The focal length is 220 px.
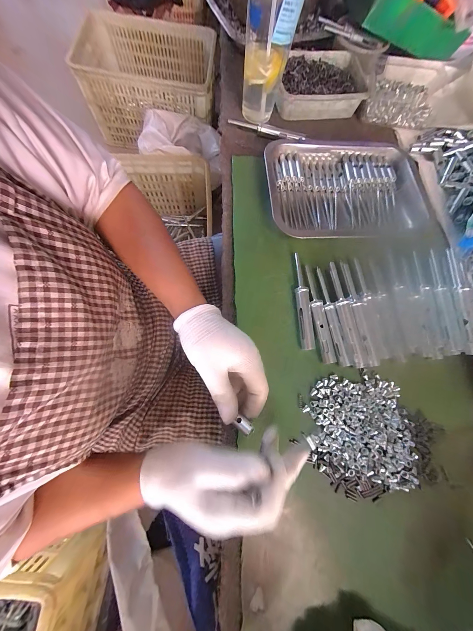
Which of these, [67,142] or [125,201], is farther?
[125,201]

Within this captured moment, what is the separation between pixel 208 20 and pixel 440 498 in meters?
2.45

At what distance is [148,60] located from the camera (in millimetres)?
1102

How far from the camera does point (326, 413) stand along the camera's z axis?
28.9 centimetres

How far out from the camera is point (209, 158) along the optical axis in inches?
36.38

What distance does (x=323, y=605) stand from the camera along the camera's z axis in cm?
23.9

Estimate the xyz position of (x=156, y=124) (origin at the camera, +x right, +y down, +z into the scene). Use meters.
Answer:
(-0.322, -0.768, 0.902)

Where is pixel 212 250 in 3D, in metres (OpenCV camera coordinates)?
(-0.054, -0.144, 0.500)

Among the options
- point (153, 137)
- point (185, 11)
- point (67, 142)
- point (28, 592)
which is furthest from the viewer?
point (185, 11)

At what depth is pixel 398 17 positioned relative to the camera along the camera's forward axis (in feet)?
1.40

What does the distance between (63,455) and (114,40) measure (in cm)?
172.0

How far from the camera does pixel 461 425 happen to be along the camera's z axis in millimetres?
301

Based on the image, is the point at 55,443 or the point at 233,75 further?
the point at 233,75

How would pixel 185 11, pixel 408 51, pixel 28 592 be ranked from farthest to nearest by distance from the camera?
pixel 185 11, pixel 408 51, pixel 28 592

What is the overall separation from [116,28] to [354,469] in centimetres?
181.8

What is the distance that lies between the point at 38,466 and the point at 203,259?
40.8cm

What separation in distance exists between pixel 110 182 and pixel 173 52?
1359 mm

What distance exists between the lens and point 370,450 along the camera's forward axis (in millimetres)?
277

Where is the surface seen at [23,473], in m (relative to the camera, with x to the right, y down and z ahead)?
(-0.167, 0.124, 0.176)

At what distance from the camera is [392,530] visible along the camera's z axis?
10.62 inches

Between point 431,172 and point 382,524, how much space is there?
57.5cm

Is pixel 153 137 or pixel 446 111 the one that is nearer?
pixel 446 111

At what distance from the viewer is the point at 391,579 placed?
0.25 meters
